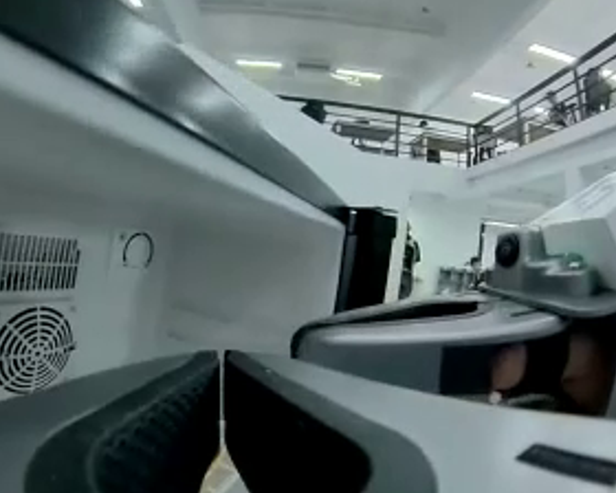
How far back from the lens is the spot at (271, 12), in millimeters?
4530 millimeters
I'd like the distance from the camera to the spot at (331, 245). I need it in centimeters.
33.8 centimeters
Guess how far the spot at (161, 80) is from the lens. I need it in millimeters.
67 millimeters
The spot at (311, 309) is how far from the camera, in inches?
13.5 inches
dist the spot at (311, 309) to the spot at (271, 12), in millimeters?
5675 millimeters
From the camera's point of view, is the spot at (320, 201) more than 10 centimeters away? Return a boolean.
True
